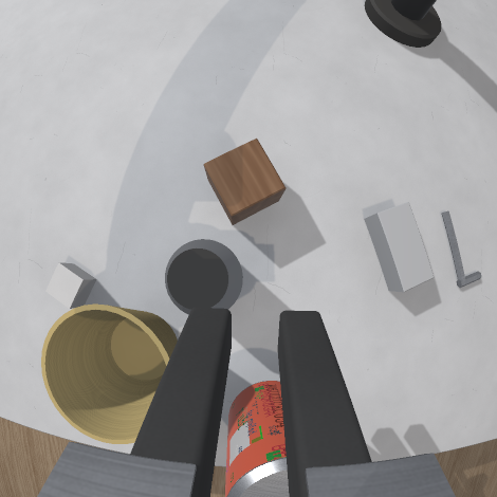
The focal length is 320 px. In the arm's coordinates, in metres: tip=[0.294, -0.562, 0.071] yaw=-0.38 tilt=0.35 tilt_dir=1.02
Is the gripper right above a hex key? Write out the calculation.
Hex key: at (456, 254)
Where the gripper would land: (244, 299)
Error right in the picture ≈ 0.186 m
Error up in the picture ≈ 0.040 m
Picture right, in the arm's axes = (cos(yaw), sin(yaw)) = (cos(-0.38), sin(-0.38)) = (0.929, -0.371)
Picture up, in the arm's axes = (-sin(yaw), cos(yaw)) = (0.371, 0.929)
Move = error right · picture right + error up · picture up = 0.186 · (0.929, -0.371) + 0.040 · (0.371, 0.929) = (0.188, -0.032) m
Target = tip + move = (0.294, -0.562) + (0.188, -0.032) = (0.482, -0.594) m
Distance to move = √(0.188² + (-0.032)²) = 0.191 m
Lined up (within 0.02 m)? 0.191 ≥ 0.02, so no
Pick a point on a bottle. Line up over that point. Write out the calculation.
Bottle: at (203, 276)
Where the gripper would land: (244, 299)
Error right in the picture ≈ -0.022 m
Error up in the picture ≈ 0.017 m
Picture right, in the arm's axes = (cos(yaw), sin(yaw)) = (cos(-0.38), sin(-0.38)) = (0.929, -0.371)
Picture up, in the arm's axes = (-sin(yaw), cos(yaw)) = (0.371, 0.929)
Move = error right · picture right + error up · picture up = -0.022 · (0.929, -0.371) + 0.017 · (0.371, 0.929) = (-0.014, 0.024) m
Target = tip + move = (0.294, -0.562) + (-0.014, 0.024) = (0.280, -0.538) m
Distance to move = √((-0.014)² + 0.024²) = 0.028 m
Lined up before moving (within 0.02 m)? 0.028 ≥ 0.02, so no
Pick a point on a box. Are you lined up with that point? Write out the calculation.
Box: at (399, 247)
Where the gripper would land: (244, 299)
Error right in the picture ≈ 0.113 m
Error up in the picture ≈ 0.041 m
Picture right, in the arm's axes = (cos(yaw), sin(yaw)) = (cos(-0.38), sin(-0.38)) = (0.929, -0.371)
Picture up, in the arm's axes = (-sin(yaw), cos(yaw)) = (0.371, 0.929)
Move = error right · picture right + error up · picture up = 0.113 · (0.929, -0.371) + 0.041 · (0.371, 0.929) = (0.120, -0.004) m
Target = tip + move = (0.294, -0.562) + (0.120, -0.004) = (0.414, -0.566) m
Distance to move = √(0.120² + (-0.004)²) = 0.120 m
Lined up (within 0.02 m)? 0.120 ≥ 0.02, so no
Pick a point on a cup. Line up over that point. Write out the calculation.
Cup: at (106, 368)
Where the gripper would land: (244, 299)
Error right in the picture ≈ -0.103 m
Error up in the picture ≈ -0.056 m
Picture right, in the arm's axes = (cos(yaw), sin(yaw)) = (cos(-0.38), sin(-0.38)) = (0.929, -0.371)
Picture up, in the arm's axes = (-sin(yaw), cos(yaw)) = (0.371, 0.929)
Move = error right · picture right + error up · picture up = -0.103 · (0.929, -0.371) + (-0.056) · (0.371, 0.929) = (-0.116, -0.014) m
Target = tip + move = (0.294, -0.562) + (-0.116, -0.014) = (0.178, -0.576) m
Distance to move = √((-0.116)² + (-0.014)²) = 0.117 m
Lined up before moving (within 0.02 m)? 0.117 ≥ 0.02, so no
